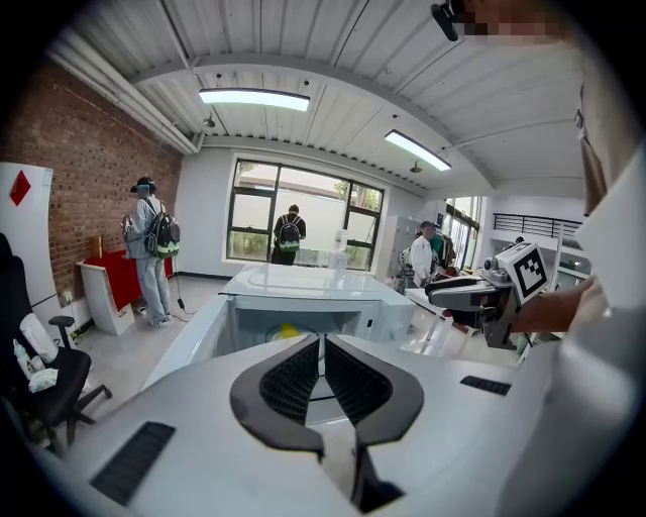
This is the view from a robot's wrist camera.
lens-to-spot at 337,328 distance	0.48 meters
depth to the spot at 258,259	3.25 meters
the spot at 362,182 camera range	3.40 meters
the spot at 424,174 depth value	2.77 meters
